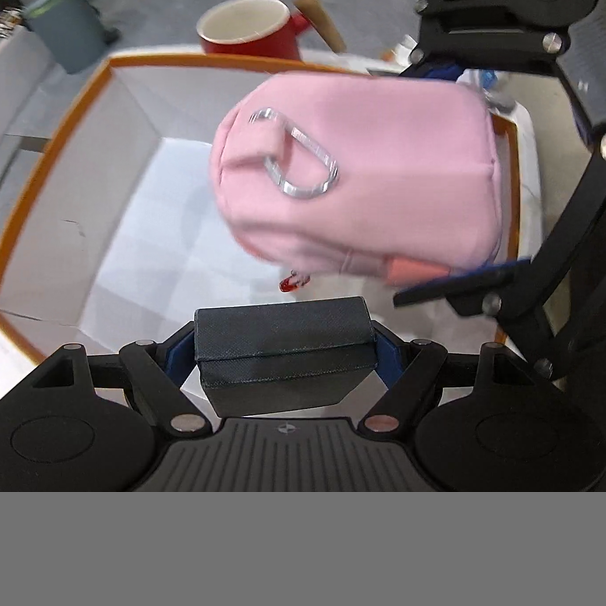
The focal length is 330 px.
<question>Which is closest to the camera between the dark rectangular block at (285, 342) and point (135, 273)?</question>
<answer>the dark rectangular block at (285, 342)</answer>
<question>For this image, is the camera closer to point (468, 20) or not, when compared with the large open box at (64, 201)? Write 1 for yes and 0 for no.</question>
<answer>1</answer>
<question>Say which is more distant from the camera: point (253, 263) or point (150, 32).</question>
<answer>point (150, 32)</answer>
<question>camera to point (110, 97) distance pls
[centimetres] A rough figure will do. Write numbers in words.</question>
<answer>twenty centimetres</answer>
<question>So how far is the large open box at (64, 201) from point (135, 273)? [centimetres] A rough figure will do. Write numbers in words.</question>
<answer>nine centimetres</answer>
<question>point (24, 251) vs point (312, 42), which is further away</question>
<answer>point (312, 42)</answer>
